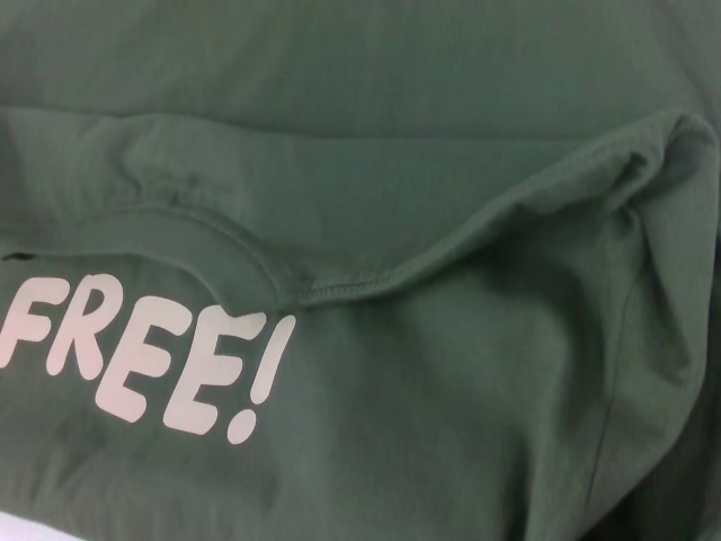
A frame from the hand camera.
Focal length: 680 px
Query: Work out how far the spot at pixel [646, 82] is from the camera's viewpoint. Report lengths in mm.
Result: 252 mm
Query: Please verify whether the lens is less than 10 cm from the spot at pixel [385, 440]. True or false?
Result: false
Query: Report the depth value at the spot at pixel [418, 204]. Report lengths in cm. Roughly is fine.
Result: 27 cm
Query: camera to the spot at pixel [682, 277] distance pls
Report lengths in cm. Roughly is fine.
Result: 22 cm
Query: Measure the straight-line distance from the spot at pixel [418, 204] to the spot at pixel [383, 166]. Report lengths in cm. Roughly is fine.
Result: 3 cm
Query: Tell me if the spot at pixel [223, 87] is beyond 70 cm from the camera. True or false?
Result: false
